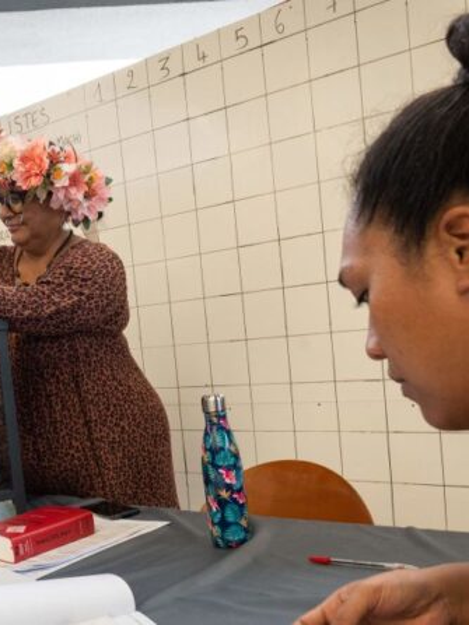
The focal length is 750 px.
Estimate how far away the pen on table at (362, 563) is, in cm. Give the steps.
Edge pixels: (308, 558), (415, 568)
Actual size: about 15.5 cm
Apparent size = sqrt((415 - 308)^2 + (568 - 558)^2) = 107 px
Depth = focal length * actual size / apparent size = 750 * 15.5 / 107 = 108.6 cm
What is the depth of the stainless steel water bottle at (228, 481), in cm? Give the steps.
Edge pixels: (214, 394), (231, 548)
Actual size: about 25.8 cm
Apparent size = sqrt((231 - 214)^2 + (548 - 394)^2) = 155 px
Depth = focal length * actual size / apparent size = 750 * 25.8 / 155 = 124.8 cm
